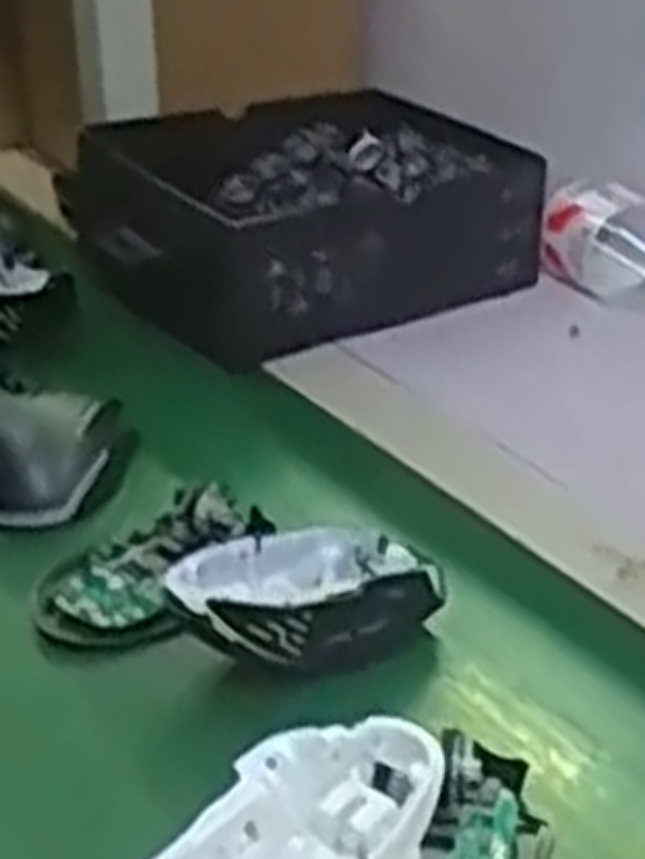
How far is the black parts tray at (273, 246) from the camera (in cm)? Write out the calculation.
Endpoints: (78, 250), (546, 187)
True span ≈ 30.2 cm
Apparent span = sqrt((546 - 78)^2 + (250 - 187)^2) = 472 px
Focal length ≈ 1560 px
Depth = focal length * true span / apparent span = 1560 * 30.2 / 472 = 99.8 cm
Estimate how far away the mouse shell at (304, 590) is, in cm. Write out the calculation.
Endpoints: (178, 611), (441, 571)
True span ≈ 11.2 cm
Apparent span = sqrt((441 - 178)^2 + (611 - 571)^2) = 266 px
Depth = focal length * true span / apparent span = 1560 * 11.2 / 266 = 65.7 cm
